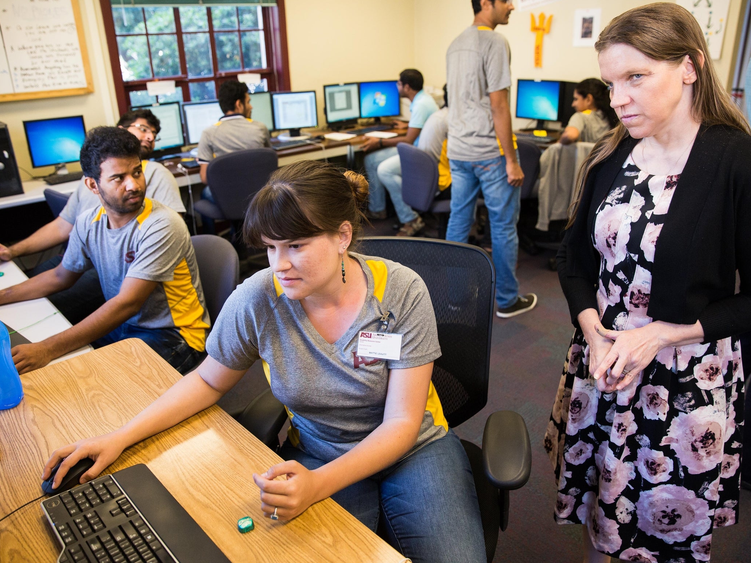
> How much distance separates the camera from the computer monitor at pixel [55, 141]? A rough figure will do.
Its depth is about 430 cm.
